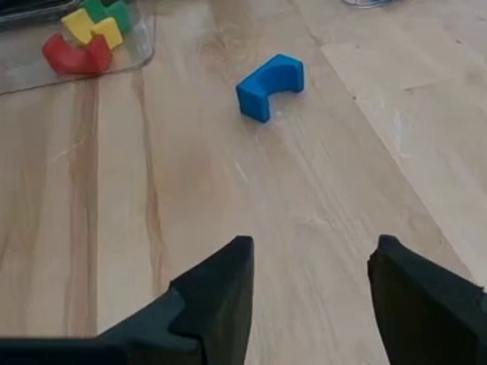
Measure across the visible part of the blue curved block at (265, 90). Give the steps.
Actual span ~ 7.0 cm
Opposite edges: (241, 112), (299, 61)
Span in pixels = sqrt((299 - 241)**2 + (112 - 61)**2) = 77 px
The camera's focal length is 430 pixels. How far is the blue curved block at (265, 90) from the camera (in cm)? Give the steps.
Distance from the camera = focal length * actual span / span in pixels = 430 * 7.0 / 77 = 39.1 cm
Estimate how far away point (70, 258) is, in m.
0.30
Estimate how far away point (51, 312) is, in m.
0.28
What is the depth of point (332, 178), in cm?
33.0
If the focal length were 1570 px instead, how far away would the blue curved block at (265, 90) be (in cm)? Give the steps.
Distance from the camera = focal length * actual span / span in pixels = 1570 * 7.0 / 77 = 142.7 cm
